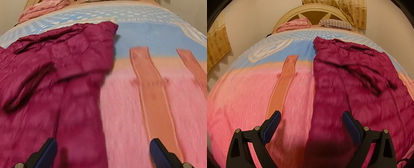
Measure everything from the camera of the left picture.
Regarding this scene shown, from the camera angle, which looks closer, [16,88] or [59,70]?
[16,88]

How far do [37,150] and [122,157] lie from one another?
91mm

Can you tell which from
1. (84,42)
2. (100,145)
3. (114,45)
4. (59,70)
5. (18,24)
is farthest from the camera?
(18,24)

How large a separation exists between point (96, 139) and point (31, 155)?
0.07 meters

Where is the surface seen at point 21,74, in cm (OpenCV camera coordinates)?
(-13.2, -2.0, 18.0)

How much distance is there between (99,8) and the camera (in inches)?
29.95

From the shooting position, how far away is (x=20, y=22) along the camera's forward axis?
1.17 metres

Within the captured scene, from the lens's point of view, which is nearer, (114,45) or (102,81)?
(102,81)

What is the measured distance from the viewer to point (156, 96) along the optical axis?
175mm

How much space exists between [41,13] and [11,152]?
4.673ft

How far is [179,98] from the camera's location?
0.550ft

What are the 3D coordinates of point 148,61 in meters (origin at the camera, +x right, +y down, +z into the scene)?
(0.088, -0.046, 0.246)

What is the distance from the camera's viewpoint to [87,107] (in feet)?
0.51

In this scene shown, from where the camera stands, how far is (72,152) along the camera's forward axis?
4.47 inches

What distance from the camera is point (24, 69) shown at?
0.19 m

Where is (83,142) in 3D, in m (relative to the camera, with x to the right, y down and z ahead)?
(-0.021, 0.059, 0.122)

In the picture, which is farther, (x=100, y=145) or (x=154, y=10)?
(x=154, y=10)

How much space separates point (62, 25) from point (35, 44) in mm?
245

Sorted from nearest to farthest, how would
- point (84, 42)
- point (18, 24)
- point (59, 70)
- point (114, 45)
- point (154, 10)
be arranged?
1. point (59, 70)
2. point (84, 42)
3. point (114, 45)
4. point (154, 10)
5. point (18, 24)

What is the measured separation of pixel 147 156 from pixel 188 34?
46.6cm

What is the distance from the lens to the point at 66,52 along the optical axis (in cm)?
25.9

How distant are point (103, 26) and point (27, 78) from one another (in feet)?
0.69

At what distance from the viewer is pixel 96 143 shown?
0.12 meters
